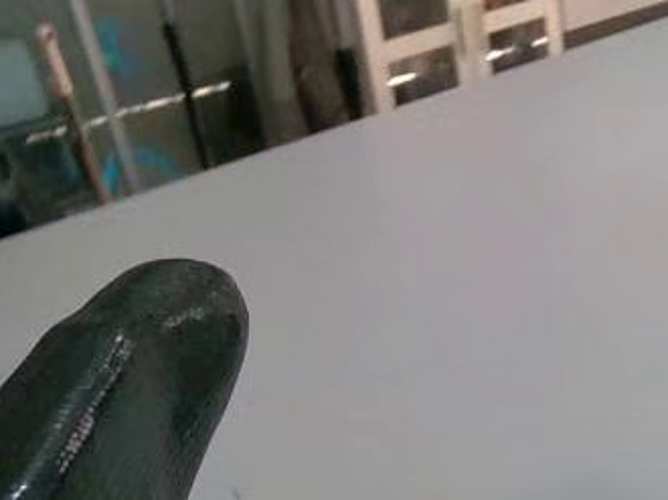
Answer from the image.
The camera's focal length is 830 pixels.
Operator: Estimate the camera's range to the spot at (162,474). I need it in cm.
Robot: 8.3 centimeters
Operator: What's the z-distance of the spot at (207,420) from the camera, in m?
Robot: 0.096 meters
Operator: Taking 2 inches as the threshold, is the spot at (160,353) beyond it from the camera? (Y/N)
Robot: Y
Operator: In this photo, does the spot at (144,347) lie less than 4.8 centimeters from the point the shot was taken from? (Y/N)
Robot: N
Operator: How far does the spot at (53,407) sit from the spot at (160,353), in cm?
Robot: 1.5 centimeters
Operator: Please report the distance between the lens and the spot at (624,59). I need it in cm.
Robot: 80.7 centimeters
